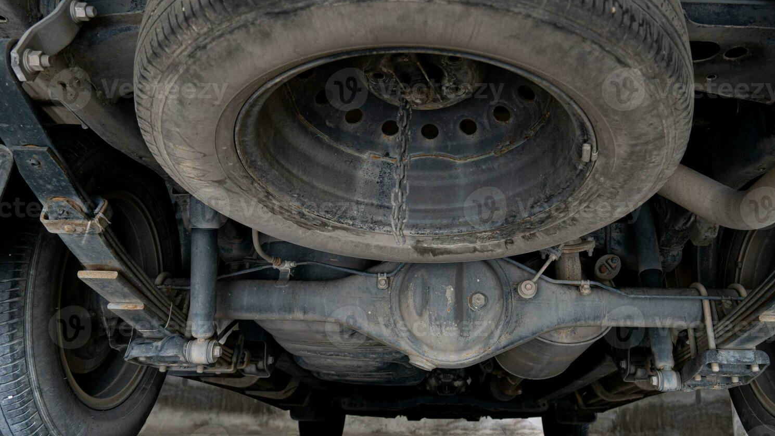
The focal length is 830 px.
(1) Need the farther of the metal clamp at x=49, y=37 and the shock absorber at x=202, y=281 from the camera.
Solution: The shock absorber.
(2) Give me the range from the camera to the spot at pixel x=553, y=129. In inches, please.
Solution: Roughly 47.8 in.
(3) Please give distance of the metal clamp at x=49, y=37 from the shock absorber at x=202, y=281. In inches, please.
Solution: Roughly 18.7 in.
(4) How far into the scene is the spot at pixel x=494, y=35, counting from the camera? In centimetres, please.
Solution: Roughly 89.7 cm.
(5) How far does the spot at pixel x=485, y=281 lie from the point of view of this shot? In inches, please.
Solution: Roughly 56.9 in.
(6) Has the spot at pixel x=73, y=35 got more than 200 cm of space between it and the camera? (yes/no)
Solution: No.
